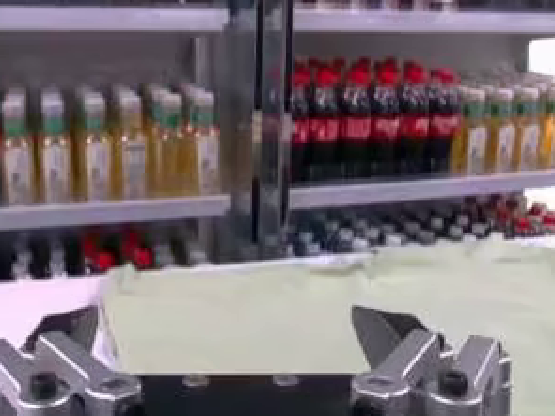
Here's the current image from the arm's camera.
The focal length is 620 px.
The estimated depth of pixel column 108, row 19 from the camera is 1045 millimeters.
The estimated depth of pixel column 405, row 49 from the camera is 1658 millimeters.
The estimated depth of pixel column 350, row 121 from the camera is 1300 millimeters.
